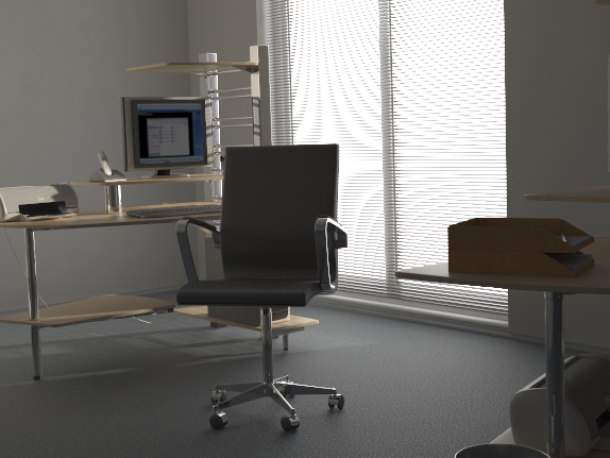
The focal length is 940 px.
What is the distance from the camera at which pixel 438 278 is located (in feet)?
7.48

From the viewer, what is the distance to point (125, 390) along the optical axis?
13.5ft

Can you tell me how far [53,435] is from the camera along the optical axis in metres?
3.52

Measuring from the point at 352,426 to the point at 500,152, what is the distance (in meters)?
2.01

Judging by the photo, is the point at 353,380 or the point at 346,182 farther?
the point at 346,182

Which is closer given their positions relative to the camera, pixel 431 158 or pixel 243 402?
pixel 243 402

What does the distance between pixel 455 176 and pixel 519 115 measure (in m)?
0.69

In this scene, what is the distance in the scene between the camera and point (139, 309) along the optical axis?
14.8 ft

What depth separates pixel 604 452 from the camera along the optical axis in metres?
2.33

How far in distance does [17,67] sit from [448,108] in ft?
9.13

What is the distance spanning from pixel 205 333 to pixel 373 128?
1629mm

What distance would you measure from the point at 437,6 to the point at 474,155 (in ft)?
2.78

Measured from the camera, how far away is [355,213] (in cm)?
579

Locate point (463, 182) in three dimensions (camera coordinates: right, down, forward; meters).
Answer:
(0.86, -0.25, 5.13)

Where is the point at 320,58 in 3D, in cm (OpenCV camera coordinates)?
(10, -107, 590)

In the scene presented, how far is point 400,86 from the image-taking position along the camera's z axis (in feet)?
17.8

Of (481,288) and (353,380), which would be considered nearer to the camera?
(353,380)

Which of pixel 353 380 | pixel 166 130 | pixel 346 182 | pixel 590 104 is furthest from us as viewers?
pixel 346 182

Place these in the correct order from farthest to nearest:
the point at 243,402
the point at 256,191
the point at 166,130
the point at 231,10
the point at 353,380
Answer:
the point at 231,10 → the point at 166,130 → the point at 353,380 → the point at 256,191 → the point at 243,402

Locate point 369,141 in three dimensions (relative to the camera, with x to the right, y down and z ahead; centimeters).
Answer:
(40, -54, 582)

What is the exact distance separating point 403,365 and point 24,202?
193 centimetres

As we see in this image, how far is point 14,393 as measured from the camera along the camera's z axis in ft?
13.5

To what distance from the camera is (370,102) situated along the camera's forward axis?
18.5 ft
